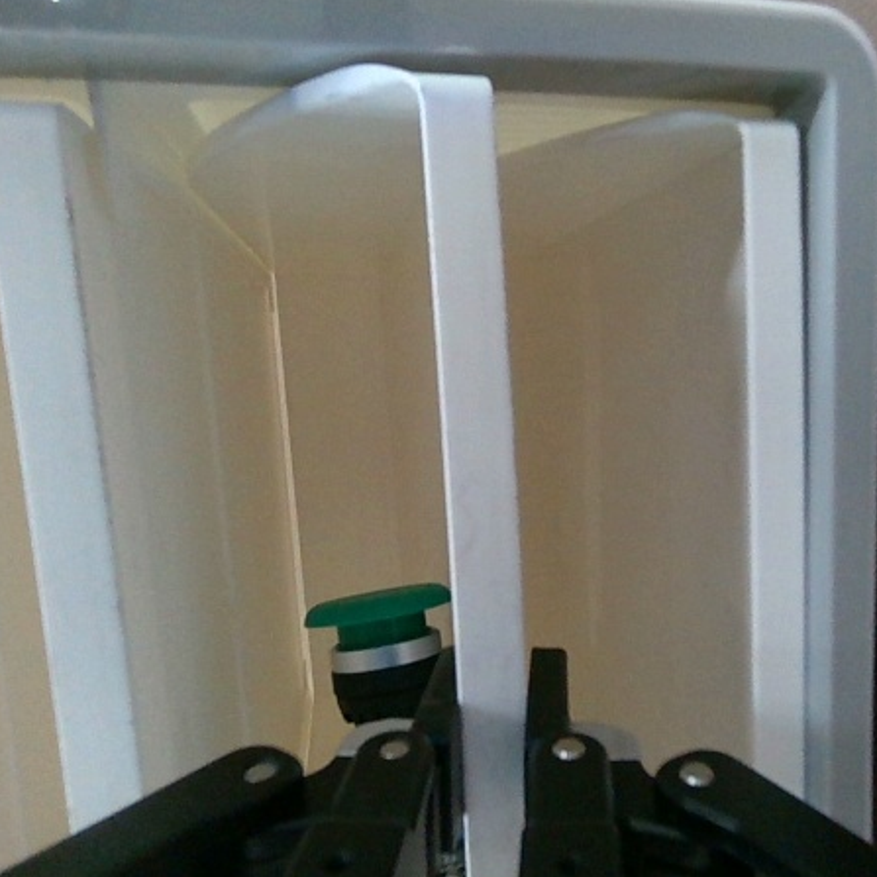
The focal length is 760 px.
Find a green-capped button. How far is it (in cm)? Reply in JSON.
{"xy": [379, 619], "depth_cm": 19.6}
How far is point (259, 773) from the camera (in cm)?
10.9
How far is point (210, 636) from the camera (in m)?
0.182
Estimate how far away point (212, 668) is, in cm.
18.0
